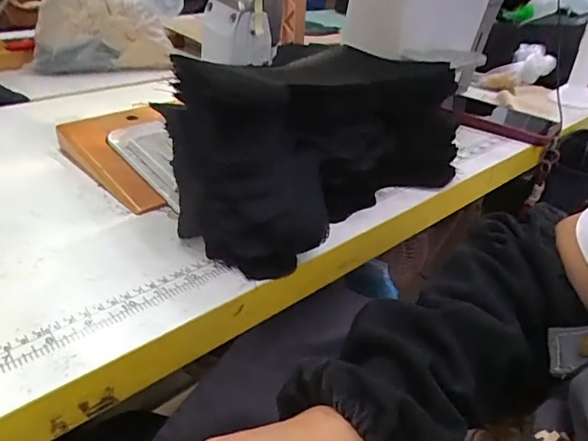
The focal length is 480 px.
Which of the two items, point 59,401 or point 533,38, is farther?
point 533,38

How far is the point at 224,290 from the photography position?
360 millimetres

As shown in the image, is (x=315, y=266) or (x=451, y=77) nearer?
(x=315, y=266)

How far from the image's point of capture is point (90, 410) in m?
0.304

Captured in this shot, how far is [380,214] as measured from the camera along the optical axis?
46.2 centimetres

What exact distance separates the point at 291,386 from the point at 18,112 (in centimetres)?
54.4

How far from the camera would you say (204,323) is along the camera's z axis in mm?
345

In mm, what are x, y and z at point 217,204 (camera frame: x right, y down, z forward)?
(-56, -12, 346)

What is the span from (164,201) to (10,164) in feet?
0.592

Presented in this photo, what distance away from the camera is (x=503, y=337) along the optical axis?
28.4 cm

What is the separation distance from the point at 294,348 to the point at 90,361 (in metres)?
0.217

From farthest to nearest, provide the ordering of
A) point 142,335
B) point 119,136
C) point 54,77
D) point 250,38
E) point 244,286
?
point 54,77, point 119,136, point 250,38, point 244,286, point 142,335

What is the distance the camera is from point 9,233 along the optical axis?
40.7 centimetres

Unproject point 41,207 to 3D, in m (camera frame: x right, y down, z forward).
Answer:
(-0.233, -0.012, 0.441)

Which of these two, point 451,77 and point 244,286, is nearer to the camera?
point 244,286

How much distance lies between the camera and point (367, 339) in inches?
11.18

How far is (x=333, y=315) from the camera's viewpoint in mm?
494

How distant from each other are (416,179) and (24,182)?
39.8 centimetres

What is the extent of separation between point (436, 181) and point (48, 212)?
38.9 cm

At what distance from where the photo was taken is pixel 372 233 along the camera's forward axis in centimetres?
45.1

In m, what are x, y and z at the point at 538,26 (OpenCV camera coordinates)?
(0.416, -0.331, 0.815)

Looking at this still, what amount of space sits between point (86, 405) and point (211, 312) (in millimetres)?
97

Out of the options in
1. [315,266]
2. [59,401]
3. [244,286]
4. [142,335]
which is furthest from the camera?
[315,266]
